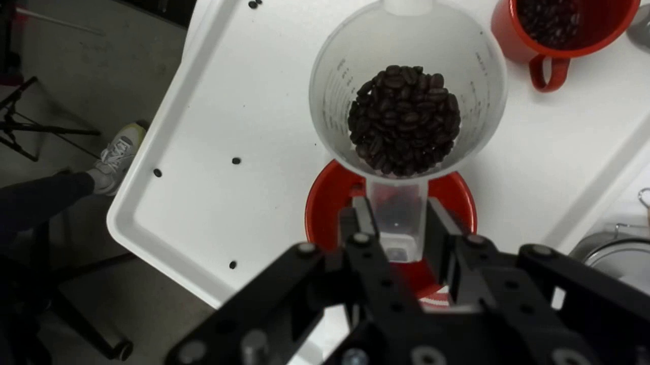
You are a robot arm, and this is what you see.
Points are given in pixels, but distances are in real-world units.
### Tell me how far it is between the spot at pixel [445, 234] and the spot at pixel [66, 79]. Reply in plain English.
Straight-line distance, the spot at pixel [445, 234] to the spot at pixel [66, 79]: 153.7 cm.

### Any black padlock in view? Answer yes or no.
no

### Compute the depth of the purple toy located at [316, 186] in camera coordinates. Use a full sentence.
I can't answer that: there isn't a purple toy in the photo.

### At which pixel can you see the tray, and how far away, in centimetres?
[278, 203], 44.6 cm

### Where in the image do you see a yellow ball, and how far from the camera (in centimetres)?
I can't see the yellow ball here.

